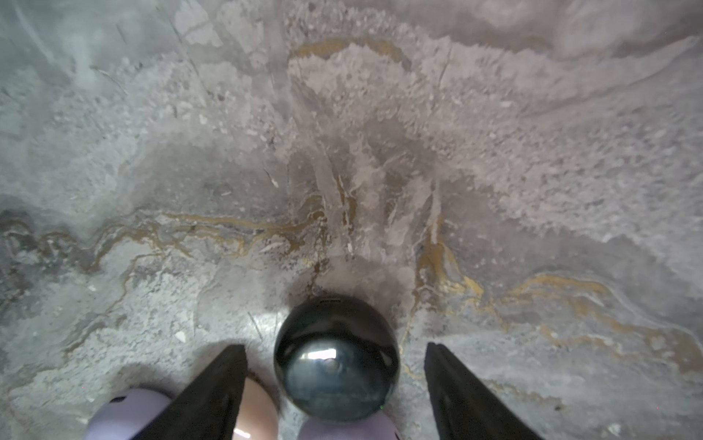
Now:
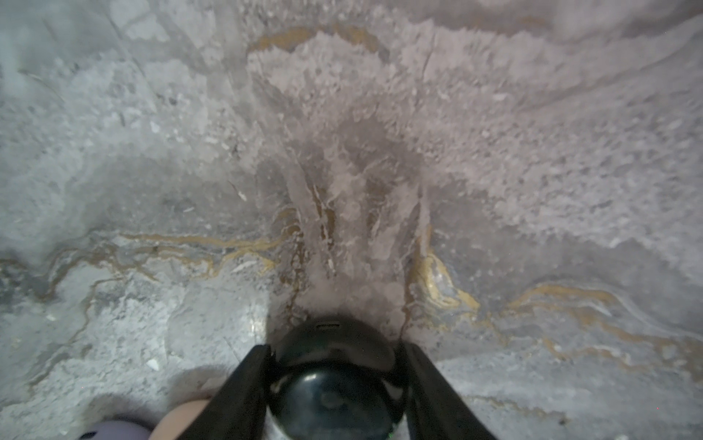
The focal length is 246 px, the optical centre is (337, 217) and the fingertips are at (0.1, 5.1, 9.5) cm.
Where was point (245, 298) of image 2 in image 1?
[270, 277]
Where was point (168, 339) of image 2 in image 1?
[197, 312]
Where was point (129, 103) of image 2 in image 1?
[182, 98]
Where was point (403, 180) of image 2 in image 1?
[418, 174]
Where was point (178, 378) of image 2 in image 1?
[203, 351]
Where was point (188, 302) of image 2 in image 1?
[218, 278]
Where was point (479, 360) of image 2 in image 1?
[481, 344]
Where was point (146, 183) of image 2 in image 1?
[190, 169]
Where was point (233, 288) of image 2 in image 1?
[260, 267]
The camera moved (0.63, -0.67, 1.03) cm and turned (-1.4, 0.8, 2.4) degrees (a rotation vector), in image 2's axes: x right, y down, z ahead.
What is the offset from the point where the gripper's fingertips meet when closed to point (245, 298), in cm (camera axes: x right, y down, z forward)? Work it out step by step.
Match in image 1: (270, 277)
Lens distortion: small
With the camera's turn undone = (270, 277) rotated by (1.4, -0.8, -2.4) degrees = (269, 274)
Parallax in x = 269 − 245 = 24 px
Pixels from centre = 269 − 337 = -68 px
Depth = (focal length × move right − pixels from centre × move ahead) ÷ parallax = (246 × 0.63 − (-68) × 1.03) ÷ 24 = (154.98 − (-70.04)) ÷ 24 = 225.02 ÷ 24 = 9.4 cm
Right of the camera ≈ -3.5 cm
Down from the camera ≈ 2.9 cm
From the fingertips = (right, down, depth) − fingertips = (-3.5, 2.9, 9.4) − (0.1, 5.1, 9.5) = (-3.6, -2.2, -0.1) cm
Is that point where the fingertips would close? no
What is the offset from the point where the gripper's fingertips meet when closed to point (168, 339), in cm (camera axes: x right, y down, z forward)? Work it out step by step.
Match in image 1: (197, 312)
Lens distortion: small
With the camera's turn undone = (197, 312) rotated by (1.4, -0.8, -2.4) degrees = (198, 312)
Parallax in x = 198 − 168 = 30 px
Pixels from centre = 198 − 337 = -139 px
Depth = (focal length × move right − pixels from centre × move ahead) ÷ parallax = (246 × 0.63 − (-139) × 1.03) ÷ 30 = (154.98 − (-143.17)) ÷ 30 = 298.15 ÷ 30 = 9.9 cm
Right of the camera ≈ -6.8 cm
Down from the camera ≈ 4.6 cm
From the fingertips = (right, down, depth) − fingertips = (-6.8, 4.6, 9.9) − (0.1, 5.1, 9.5) = (-6.9, -0.5, 0.4) cm
Is that point where the fingertips would close? no
